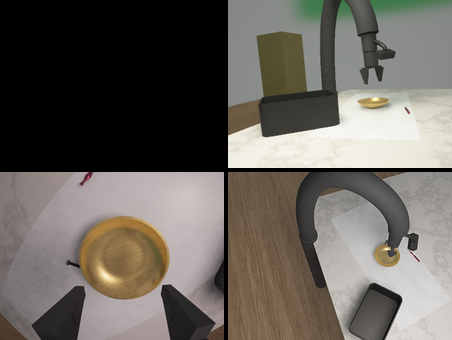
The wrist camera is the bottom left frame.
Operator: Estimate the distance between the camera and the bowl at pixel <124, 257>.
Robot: 18.7 cm.
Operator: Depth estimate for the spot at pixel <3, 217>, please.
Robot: 18.6 cm.
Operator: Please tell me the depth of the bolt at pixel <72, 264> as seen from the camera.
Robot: 19.7 cm.
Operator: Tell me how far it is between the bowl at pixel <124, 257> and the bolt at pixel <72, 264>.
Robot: 7.8 cm.
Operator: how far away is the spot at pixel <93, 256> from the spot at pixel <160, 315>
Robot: 17.1 cm.
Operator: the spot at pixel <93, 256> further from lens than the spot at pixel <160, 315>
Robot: Nope.
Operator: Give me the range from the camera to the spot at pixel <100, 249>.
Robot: 18.5 cm.
